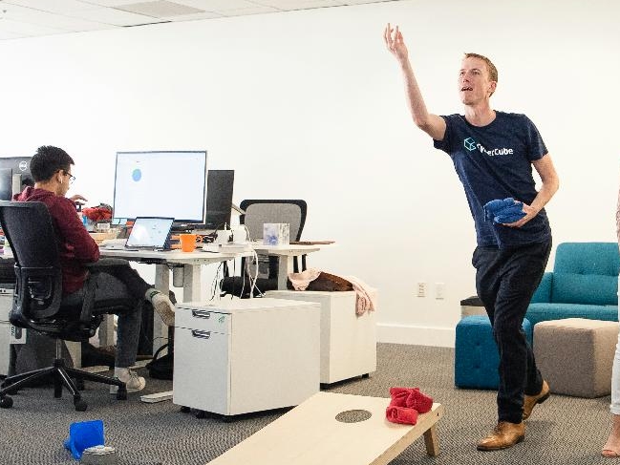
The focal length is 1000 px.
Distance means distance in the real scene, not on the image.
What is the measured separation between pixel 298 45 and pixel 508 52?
201cm

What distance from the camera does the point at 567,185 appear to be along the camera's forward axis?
298 inches

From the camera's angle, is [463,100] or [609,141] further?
[609,141]

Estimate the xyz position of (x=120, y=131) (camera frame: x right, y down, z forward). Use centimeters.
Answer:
(-184, -100, 1010)

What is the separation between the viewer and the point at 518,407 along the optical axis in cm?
425

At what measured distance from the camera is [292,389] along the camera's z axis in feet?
16.9

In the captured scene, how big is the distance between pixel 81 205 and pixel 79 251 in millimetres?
2392

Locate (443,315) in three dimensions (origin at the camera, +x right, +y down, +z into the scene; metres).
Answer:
(1.09, 0.68, 8.16)

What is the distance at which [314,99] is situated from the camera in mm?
8864

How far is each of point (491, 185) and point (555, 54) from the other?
393 cm

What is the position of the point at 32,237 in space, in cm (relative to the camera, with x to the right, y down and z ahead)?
(-135, 2, 509)

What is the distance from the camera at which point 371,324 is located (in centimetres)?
623

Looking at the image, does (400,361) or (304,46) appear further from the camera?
(304,46)

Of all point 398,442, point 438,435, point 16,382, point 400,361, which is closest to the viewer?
point 398,442

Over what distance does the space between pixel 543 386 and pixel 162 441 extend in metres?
1.69

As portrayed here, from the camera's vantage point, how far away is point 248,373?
4933 mm

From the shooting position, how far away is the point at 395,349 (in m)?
7.76

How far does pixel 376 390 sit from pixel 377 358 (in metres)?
1.41

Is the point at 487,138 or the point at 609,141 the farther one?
the point at 609,141

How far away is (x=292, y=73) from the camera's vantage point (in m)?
8.98

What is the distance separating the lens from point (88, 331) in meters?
5.36

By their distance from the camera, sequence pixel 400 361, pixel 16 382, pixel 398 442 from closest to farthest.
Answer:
pixel 398 442, pixel 16 382, pixel 400 361

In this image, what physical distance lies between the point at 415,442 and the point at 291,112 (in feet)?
16.7
